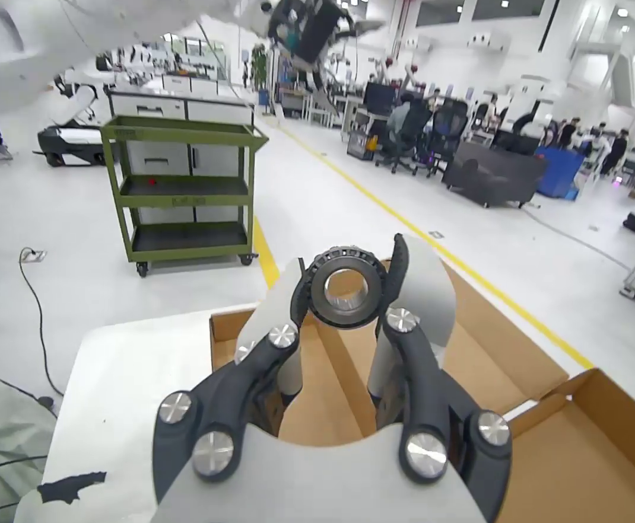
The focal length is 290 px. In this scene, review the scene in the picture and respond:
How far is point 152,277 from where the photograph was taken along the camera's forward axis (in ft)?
5.276

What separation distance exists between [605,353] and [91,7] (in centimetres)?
249.0

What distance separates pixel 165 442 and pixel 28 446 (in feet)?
2.789

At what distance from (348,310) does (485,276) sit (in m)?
2.326

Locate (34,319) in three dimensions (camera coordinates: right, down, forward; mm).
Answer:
(-1282, 263, 1277)

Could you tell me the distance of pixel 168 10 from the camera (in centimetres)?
34.0

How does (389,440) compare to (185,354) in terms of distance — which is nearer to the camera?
(389,440)

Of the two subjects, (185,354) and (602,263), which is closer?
(185,354)

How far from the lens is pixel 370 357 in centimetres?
45.8

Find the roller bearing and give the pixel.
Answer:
(347,291)

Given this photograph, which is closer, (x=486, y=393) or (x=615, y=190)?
(x=486, y=393)

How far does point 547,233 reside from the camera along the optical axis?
2.934m

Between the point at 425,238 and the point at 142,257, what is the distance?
2.117m

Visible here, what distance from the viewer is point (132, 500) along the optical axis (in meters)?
0.340

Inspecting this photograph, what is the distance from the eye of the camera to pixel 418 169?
13.961ft

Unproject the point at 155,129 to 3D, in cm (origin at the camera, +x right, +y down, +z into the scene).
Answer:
(-69.1, -55.8, 121.9)

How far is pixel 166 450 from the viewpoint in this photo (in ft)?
0.216

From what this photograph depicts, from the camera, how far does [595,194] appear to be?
14.944 feet
